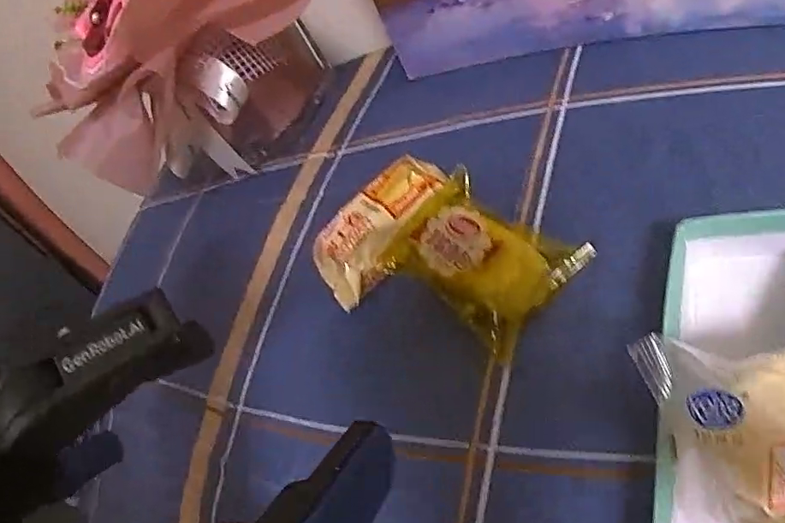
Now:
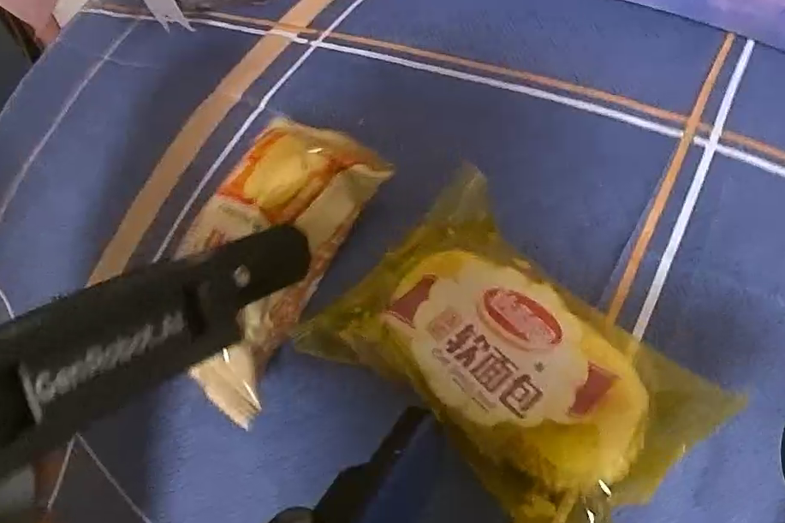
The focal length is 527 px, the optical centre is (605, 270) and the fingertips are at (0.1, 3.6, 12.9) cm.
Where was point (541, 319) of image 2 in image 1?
[471, 224]
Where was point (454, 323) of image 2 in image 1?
[436, 236]
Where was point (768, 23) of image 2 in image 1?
[581, 31]
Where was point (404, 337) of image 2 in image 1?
[417, 247]
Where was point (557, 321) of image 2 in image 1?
[478, 223]
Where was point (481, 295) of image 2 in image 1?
[447, 221]
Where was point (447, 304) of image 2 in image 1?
[433, 229]
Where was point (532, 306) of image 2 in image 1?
[467, 220]
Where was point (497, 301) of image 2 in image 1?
[453, 221]
